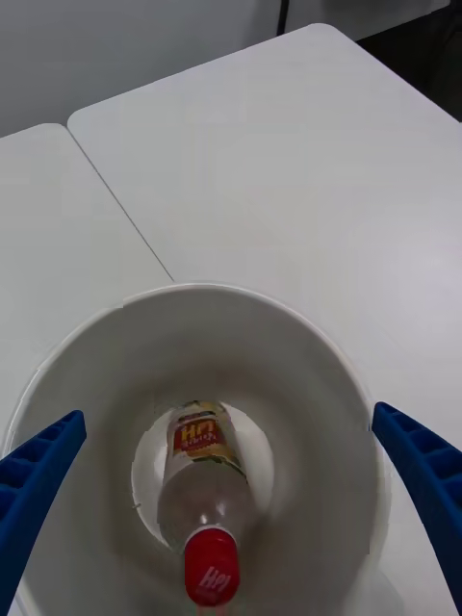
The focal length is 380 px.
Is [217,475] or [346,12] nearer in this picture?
[217,475]

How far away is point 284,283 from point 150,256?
0.185 metres

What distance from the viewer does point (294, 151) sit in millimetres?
620

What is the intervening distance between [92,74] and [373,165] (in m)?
1.238

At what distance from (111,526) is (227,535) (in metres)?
0.099

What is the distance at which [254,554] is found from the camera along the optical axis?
0.315m

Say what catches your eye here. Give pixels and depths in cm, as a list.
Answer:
- bottle (204, 491): 28.1 cm

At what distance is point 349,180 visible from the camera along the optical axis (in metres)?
0.595

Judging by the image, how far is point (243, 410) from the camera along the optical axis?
418mm

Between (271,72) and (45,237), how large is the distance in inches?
20.68

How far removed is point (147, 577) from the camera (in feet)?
0.917

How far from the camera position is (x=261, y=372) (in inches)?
13.09

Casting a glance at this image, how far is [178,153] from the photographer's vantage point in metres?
0.607

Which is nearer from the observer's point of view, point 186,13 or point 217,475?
point 217,475

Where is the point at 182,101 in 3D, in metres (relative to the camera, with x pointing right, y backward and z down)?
(-0.079, -0.666, -0.372)

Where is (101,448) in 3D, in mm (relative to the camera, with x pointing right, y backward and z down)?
(-106, -317, 116)

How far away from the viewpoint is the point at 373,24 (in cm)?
208.5

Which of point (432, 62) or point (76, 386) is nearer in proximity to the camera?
point (76, 386)
